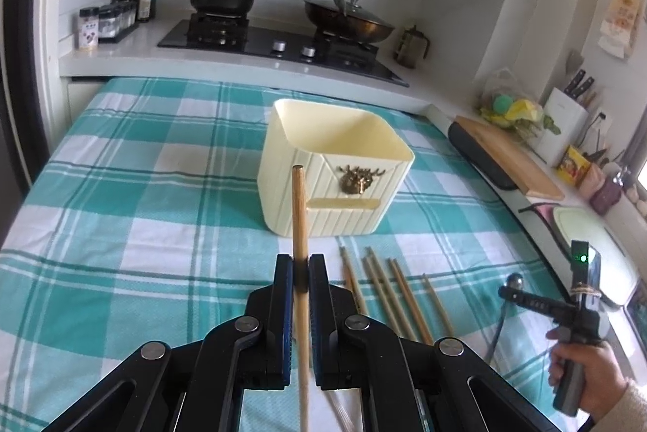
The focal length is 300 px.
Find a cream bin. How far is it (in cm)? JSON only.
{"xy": [330, 176], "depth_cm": 31.7}
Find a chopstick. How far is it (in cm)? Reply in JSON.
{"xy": [298, 214], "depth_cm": 12.9}
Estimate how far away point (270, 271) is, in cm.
32.4
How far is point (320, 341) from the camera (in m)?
0.077
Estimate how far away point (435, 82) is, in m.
1.094
